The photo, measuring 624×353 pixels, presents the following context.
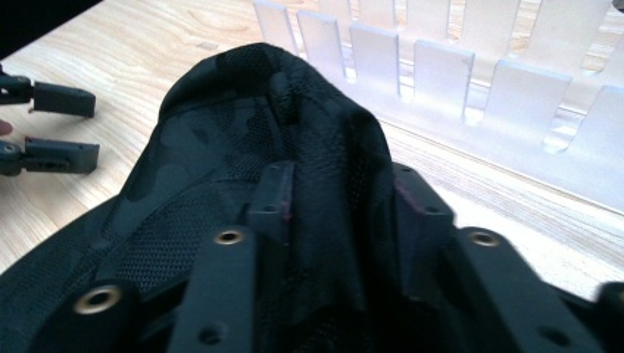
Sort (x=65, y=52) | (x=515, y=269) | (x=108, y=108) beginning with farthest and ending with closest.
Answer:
(x=65, y=52)
(x=108, y=108)
(x=515, y=269)

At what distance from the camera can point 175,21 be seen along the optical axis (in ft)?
1.170

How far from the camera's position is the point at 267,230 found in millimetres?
77

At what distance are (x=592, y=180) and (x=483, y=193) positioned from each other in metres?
0.047

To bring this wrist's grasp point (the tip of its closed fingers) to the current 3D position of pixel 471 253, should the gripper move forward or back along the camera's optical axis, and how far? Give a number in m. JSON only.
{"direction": "back", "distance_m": 0.047}

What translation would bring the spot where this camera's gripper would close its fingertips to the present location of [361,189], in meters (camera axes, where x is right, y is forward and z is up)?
(0.006, -0.016, 0.003)

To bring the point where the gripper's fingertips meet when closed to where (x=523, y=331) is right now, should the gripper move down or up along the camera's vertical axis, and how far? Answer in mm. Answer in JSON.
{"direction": "down", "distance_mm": 16}

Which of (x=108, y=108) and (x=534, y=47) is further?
(x=108, y=108)

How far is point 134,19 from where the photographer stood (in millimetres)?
376

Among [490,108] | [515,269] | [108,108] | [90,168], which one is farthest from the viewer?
[108,108]

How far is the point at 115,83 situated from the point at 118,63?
34mm

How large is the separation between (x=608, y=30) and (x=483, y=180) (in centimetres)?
9.6

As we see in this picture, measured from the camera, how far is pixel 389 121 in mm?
214

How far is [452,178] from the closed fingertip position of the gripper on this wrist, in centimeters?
10.4

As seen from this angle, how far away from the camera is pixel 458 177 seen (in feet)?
0.610

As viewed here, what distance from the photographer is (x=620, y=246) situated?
0.150 metres

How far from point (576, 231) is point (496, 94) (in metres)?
0.079

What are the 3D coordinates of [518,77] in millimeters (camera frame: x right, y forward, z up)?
(91, 139, 43)

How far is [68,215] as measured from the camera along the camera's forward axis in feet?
0.717

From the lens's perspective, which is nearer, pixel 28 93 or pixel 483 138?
pixel 483 138

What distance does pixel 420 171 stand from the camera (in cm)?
19.2

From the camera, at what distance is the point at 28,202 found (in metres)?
0.233

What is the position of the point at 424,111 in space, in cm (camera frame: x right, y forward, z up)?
(6.6, 18.7, 3.8)

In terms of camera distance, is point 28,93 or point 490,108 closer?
point 490,108

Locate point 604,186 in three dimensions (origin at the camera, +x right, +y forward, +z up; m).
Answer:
(0.139, 0.151, -0.005)

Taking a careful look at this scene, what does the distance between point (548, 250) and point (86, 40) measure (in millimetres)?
473

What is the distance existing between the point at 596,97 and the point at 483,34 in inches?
3.80
